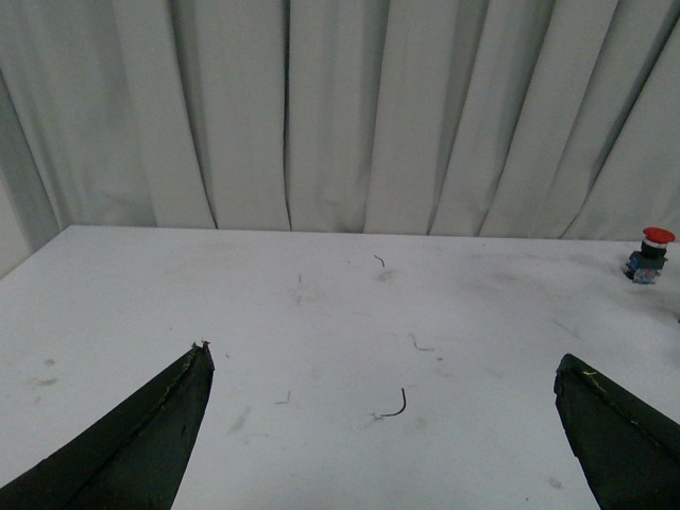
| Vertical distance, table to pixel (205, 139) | 15.7 centimeters |
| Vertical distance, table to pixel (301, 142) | 16.0 centimeters |
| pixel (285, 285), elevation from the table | 0.0 centimeters |
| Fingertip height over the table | 25.8 centimeters |
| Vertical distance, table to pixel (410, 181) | 10.3 centimeters |
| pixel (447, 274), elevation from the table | 0.0 centimeters |
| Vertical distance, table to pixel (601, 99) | 23.5 centimeters |
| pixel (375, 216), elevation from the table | 3.9 centimeters |
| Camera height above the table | 32.8 centimeters |
